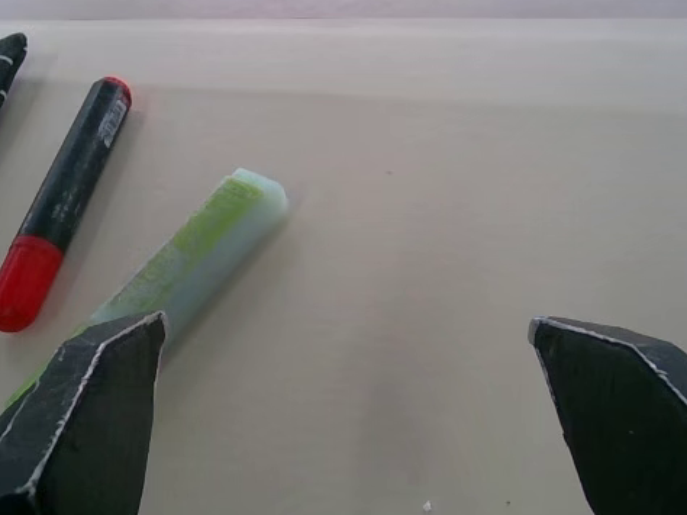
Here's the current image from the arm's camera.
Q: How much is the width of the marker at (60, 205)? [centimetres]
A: My estimate is 1.8 cm.
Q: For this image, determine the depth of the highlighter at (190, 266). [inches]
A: Its depth is about 7.3 in.
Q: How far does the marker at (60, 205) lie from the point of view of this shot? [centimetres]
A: The camera is 21.3 cm from the marker at (60, 205).
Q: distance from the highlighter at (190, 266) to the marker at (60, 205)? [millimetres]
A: It's about 65 mm.
